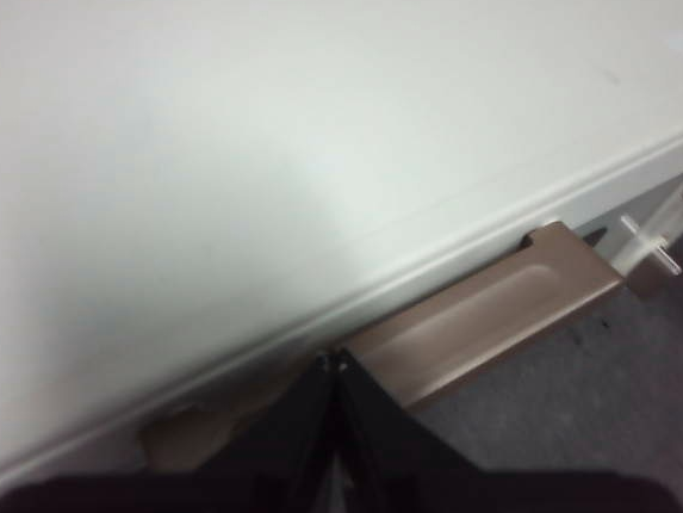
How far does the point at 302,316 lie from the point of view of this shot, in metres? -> The point at 302,316 appears at a camera distance of 0.132 m.
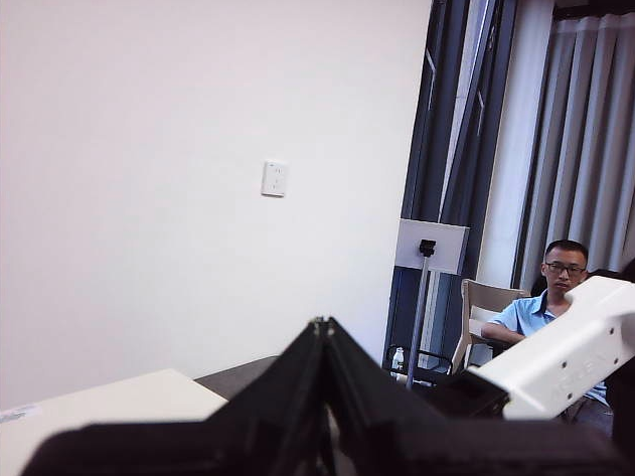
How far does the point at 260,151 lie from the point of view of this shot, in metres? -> The point at 260,151 appears at a camera distance of 1.184 m.
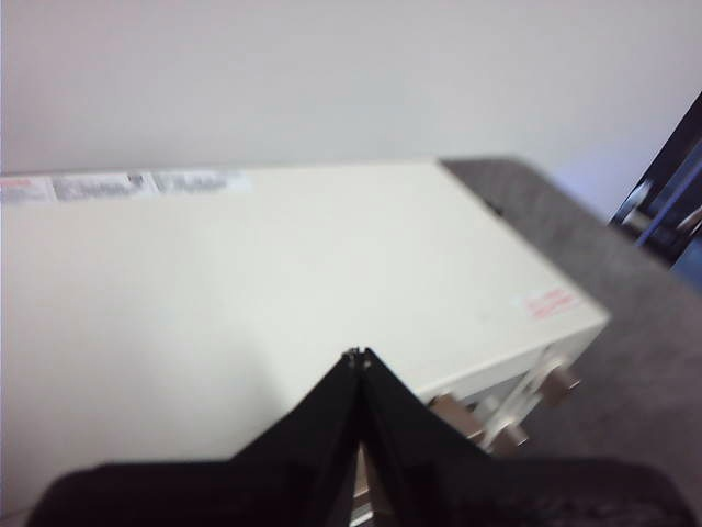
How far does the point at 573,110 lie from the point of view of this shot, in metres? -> The point at 573,110 appears at a camera distance of 1.105 m.
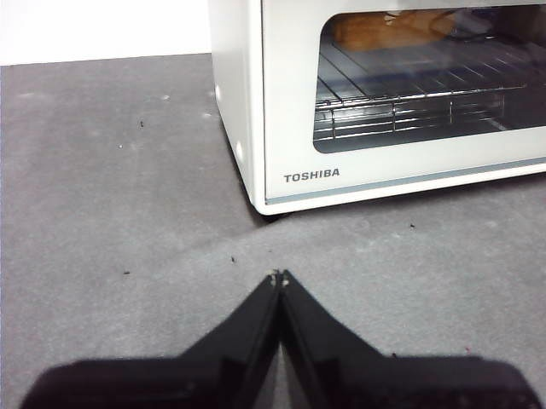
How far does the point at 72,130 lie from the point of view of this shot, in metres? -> The point at 72,130 appears at a camera distance of 0.429 m.
